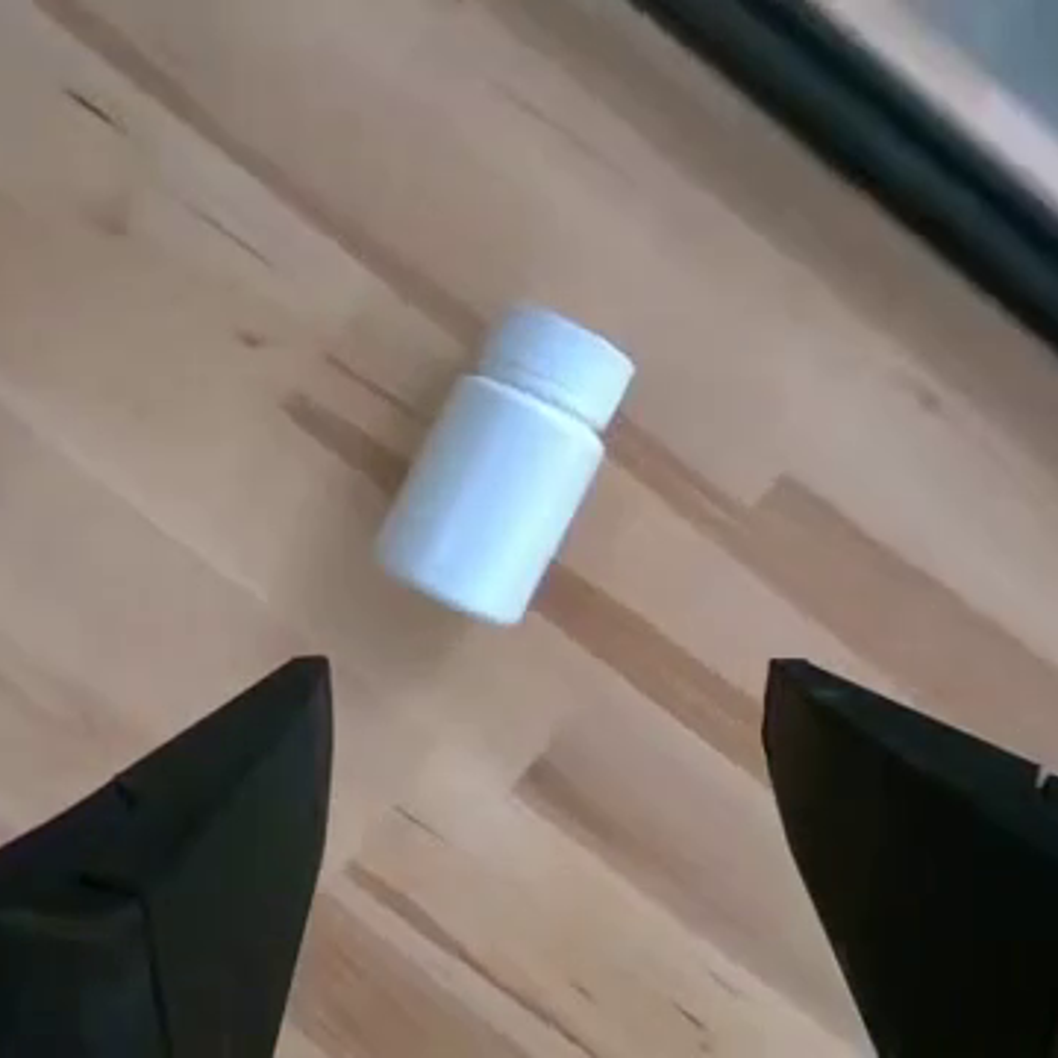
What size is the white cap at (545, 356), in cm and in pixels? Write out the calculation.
Actual size ≈ 3.4 cm
Edge pixels: (493, 330), (622, 395)
Apparent size = √((622 - 493)² + (395 - 330)²) = 144 px
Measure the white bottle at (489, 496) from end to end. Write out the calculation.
Actual size ≈ 7.0 cm
Edge pixels: (438, 600), (576, 324)
Apparent size = √((576 - 438)² + (600 - 324)²) = 309 px
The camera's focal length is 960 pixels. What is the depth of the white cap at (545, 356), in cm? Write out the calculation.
Distance from the camera = focal length × actual size / apparent size = 960 × 3.4 / 144 = 22.7 cm
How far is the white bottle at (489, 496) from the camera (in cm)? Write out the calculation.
Distance from the camera = focal length × actual size / apparent size = 960 × 7.0 / 309 = 21.7 cm
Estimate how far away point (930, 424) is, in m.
0.256
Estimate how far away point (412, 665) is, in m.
0.257
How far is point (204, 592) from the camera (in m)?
0.254
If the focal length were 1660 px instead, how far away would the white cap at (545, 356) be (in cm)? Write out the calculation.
Distance from the camera = focal length × actual size / apparent size = 1660 × 3.4 / 144 = 39.2 cm
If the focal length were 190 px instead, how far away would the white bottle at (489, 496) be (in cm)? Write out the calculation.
Distance from the camera = focal length × actual size / apparent size = 190 × 7.0 / 309 = 4.3 cm
